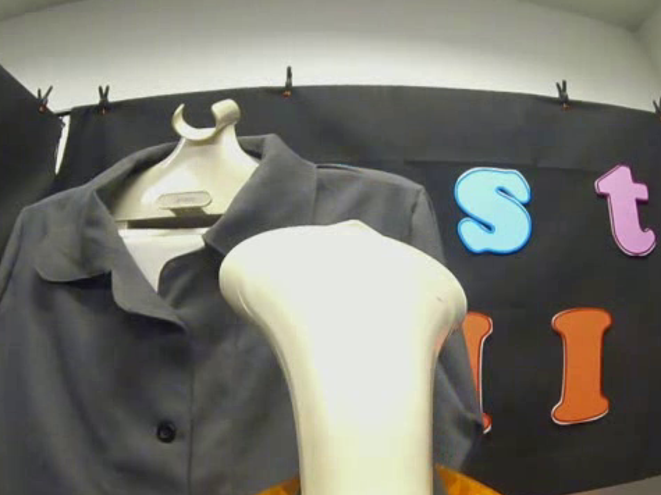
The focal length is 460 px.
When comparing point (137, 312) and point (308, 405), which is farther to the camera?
point (137, 312)

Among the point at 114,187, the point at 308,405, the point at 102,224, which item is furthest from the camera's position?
the point at 114,187

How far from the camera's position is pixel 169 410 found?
0.999 feet

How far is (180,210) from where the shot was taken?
0.388 m

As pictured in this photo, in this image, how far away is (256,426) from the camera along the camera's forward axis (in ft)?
0.989

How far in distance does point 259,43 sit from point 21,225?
1.920 meters

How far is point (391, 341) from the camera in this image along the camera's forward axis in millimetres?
132

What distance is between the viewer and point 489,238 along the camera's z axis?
1.060m

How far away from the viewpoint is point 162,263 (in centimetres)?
35.8

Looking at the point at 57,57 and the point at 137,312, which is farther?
the point at 57,57

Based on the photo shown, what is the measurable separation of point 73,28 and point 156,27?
0.630 meters

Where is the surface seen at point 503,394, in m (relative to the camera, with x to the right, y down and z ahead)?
(0.395, 0.385, 0.945)

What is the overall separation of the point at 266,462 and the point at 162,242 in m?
0.220

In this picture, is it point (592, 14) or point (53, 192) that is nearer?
point (53, 192)

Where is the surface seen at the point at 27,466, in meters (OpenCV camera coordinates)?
(-0.258, 0.195, 0.271)

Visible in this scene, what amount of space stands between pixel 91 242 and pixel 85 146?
1117mm

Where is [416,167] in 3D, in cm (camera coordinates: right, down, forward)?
(21.6, -23.6, 113.2)

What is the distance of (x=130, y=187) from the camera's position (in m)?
0.421

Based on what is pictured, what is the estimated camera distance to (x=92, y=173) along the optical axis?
120.8 centimetres

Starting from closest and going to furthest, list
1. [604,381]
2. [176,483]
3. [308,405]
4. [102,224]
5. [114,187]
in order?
[308,405] < [176,483] < [102,224] < [114,187] < [604,381]

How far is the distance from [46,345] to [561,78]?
2.397m

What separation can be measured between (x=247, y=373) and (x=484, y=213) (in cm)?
90.8

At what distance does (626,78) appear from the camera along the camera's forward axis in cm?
198.0
